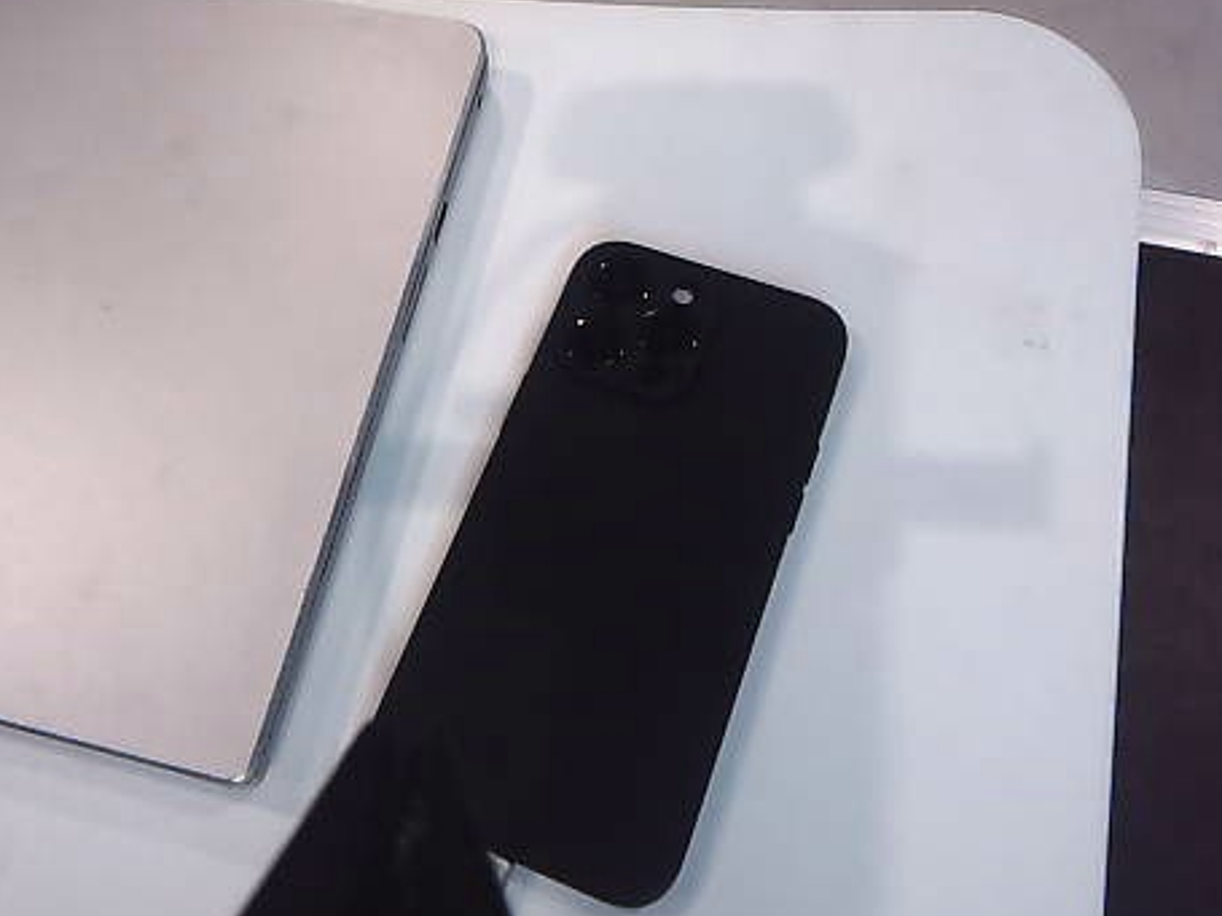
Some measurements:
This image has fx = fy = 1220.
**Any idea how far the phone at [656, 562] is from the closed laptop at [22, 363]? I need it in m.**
I get 0.184 m.

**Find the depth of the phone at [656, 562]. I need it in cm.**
Estimated at 31.0 cm.

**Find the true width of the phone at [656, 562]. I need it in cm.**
7.9 cm wide.

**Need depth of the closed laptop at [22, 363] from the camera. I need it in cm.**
Maybe 34.3 cm.

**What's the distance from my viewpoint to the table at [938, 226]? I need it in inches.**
Roughly 14.1 in.

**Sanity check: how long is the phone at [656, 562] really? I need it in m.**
My estimate is 0.162 m.

